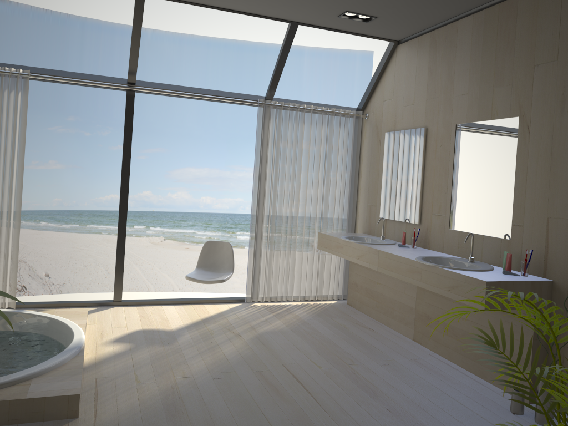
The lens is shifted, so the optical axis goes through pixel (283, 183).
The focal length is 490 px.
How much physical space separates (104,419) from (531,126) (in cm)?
316

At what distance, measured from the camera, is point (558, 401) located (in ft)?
4.74

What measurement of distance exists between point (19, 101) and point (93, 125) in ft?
34.0

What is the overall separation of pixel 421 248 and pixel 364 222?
3.57 feet

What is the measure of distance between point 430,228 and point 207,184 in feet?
37.5

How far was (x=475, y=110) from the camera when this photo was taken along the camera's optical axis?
3.83 metres

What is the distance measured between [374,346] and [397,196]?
57.4 inches

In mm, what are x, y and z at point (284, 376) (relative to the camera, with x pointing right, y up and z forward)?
(2, -1276, 3249)

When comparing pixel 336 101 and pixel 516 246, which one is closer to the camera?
pixel 516 246

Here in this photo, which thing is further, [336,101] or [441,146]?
[336,101]

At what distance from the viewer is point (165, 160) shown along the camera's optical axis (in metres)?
14.8

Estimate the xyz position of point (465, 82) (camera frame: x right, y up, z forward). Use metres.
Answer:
(1.46, 0.82, 3.97)

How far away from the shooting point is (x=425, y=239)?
433cm

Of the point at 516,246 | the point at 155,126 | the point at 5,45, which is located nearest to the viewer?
the point at 516,246

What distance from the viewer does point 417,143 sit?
4.47 meters

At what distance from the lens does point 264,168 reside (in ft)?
16.5

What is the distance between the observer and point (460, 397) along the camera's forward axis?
3090mm

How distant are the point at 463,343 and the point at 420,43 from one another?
2.66m

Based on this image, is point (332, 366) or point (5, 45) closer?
point (332, 366)

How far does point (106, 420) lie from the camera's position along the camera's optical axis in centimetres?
253

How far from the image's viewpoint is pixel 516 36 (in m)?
3.50

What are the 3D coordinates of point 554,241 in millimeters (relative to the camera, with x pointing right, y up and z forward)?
(1712, -367, 3102)

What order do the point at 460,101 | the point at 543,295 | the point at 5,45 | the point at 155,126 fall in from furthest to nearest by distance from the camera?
the point at 155,126 → the point at 5,45 → the point at 460,101 → the point at 543,295
